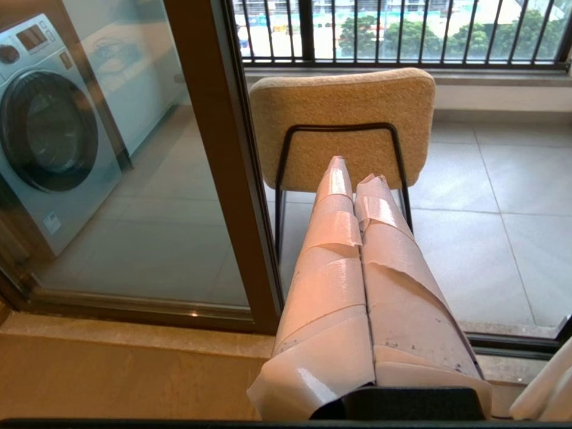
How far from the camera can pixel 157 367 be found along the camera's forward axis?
1.245m

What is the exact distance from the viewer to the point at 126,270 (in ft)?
4.134

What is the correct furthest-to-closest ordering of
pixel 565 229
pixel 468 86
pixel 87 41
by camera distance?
pixel 468 86 > pixel 565 229 > pixel 87 41

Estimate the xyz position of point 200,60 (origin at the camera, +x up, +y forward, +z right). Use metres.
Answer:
(0.267, 0.690, -0.146)

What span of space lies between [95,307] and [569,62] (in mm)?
2576

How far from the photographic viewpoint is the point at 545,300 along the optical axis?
130.5cm

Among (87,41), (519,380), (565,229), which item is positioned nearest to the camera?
(87,41)

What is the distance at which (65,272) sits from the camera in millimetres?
1353

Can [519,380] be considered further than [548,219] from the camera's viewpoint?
No

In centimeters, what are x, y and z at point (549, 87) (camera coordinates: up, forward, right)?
(70.8, 203.2, 146.7)

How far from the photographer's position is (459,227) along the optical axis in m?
1.621

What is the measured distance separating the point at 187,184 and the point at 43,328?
0.904 meters

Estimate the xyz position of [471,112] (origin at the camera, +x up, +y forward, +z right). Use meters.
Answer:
(0.606, 2.216, 1.104)

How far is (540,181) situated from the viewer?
177.9 centimetres

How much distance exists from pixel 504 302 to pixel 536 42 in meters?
1.551

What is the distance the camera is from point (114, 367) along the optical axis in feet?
4.160

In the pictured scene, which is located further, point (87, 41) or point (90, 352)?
point (90, 352)

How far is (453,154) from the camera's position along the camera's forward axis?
79.33 inches

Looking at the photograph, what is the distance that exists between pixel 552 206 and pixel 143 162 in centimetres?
170.1

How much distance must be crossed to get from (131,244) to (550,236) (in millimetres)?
1598

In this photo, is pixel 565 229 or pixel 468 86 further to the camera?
pixel 468 86

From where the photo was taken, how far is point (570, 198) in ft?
5.486

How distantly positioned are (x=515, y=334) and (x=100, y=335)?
139.8 centimetres
